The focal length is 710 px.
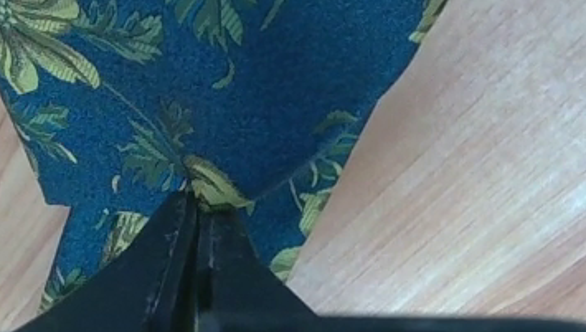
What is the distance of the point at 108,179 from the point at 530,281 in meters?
0.10

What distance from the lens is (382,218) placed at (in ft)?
0.56

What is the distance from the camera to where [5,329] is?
0.19 meters

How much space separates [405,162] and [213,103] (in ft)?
0.16

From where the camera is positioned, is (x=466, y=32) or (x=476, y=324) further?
(x=466, y=32)

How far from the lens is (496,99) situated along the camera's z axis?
0.521 ft

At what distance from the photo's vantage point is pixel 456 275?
172 millimetres

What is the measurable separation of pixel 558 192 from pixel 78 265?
115mm

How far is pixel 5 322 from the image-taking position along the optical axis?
192 millimetres

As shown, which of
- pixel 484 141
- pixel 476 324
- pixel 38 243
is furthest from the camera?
pixel 38 243

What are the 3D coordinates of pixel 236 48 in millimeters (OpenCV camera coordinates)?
(-11, -23, 139)

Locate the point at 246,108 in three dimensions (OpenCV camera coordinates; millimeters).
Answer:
(-9, -12, 140)

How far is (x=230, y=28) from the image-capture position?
0.455 feet

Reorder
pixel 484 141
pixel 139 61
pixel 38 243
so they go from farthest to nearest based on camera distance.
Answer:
pixel 38 243 > pixel 484 141 > pixel 139 61

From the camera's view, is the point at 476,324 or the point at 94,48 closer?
the point at 476,324

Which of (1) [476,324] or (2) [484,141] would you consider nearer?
(1) [476,324]

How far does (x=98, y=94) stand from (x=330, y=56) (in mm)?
49

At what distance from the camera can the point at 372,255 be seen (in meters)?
0.17

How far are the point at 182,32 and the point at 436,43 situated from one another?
0.06m

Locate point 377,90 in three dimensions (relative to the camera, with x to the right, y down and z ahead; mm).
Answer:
(16, -15, 142)

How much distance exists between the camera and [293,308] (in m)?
0.09

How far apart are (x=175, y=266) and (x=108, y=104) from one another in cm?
5.4

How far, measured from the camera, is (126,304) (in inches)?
3.44
